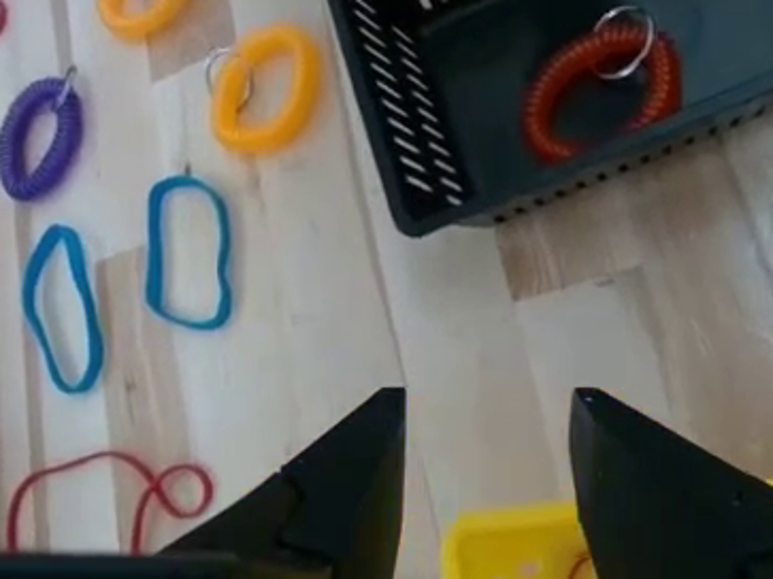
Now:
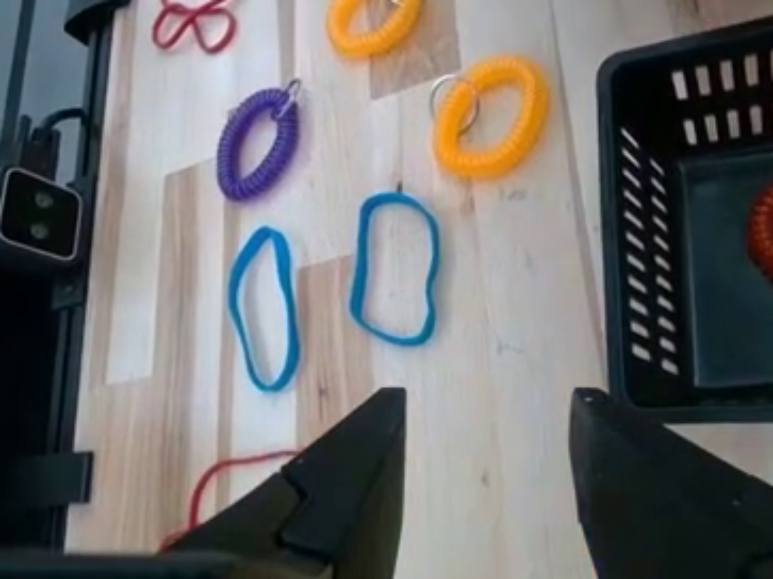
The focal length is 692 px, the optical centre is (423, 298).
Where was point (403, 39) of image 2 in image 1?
[177, 16]
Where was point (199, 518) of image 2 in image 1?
[20, 535]
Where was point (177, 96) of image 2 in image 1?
out of view
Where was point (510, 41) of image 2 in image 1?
[280, 10]
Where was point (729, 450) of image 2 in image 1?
[505, 389]
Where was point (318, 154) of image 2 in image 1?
[103, 143]
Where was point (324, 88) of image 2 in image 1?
[104, 73]
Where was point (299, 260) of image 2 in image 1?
[94, 256]
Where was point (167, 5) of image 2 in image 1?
out of view
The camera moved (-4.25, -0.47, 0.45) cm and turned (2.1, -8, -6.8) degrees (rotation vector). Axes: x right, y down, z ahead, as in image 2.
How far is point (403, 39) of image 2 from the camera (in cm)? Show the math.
In image 1: (177, 16)
Lens distortion: small
Corrected for the turn = (177, 16) rotated by (-2.1, 8, 6.8) degrees = (315, 34)
Disparity in x = 315 - 403 = -88 px
Pixels from centre = 315 - 423 = -108 px
Depth = (focal length * move right - pixels from centre * move ahead) / disparity = (692 * (-4.25) - (-108) * 0.45) / (-88) = (-2941 - (-48.6)) / (-88) = -2892.4 / (-88) = 32.9 cm
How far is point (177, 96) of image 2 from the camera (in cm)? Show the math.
In image 1: out of view, so can't triangulate
Estimated depth: about 39.0 cm
